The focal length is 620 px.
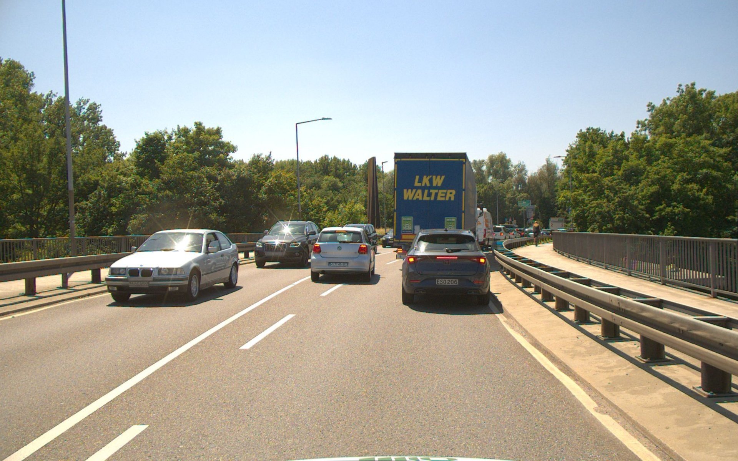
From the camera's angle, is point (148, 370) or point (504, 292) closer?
point (148, 370)

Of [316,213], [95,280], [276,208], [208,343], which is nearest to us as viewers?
[208,343]

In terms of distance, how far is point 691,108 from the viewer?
230ft

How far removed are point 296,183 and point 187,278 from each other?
3603 centimetres

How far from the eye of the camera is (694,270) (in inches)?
459

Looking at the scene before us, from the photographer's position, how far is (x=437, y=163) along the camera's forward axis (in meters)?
22.1

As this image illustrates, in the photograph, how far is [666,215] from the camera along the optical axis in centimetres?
5150

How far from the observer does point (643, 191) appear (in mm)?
53611

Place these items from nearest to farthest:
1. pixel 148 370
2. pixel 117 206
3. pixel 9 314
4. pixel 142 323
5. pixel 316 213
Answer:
1. pixel 148 370
2. pixel 142 323
3. pixel 9 314
4. pixel 117 206
5. pixel 316 213

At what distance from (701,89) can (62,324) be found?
73223 millimetres

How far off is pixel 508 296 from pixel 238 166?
3254cm

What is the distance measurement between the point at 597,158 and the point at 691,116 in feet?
58.2

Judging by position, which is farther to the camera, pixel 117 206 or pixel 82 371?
pixel 117 206

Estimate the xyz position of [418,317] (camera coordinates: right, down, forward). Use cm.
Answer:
(73, 144, 1040)

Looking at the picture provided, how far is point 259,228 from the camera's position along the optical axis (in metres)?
43.0

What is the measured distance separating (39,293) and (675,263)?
1288 cm

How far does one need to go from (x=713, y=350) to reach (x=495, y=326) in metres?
4.87

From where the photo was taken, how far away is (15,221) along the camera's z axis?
47372mm

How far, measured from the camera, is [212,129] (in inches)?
1867

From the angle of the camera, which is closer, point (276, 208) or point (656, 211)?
point (276, 208)

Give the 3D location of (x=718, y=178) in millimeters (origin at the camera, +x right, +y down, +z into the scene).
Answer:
(30872, -4110, 55801)

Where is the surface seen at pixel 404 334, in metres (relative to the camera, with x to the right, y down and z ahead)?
(0.41, 1.43, 8.65)

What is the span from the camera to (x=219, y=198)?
140ft
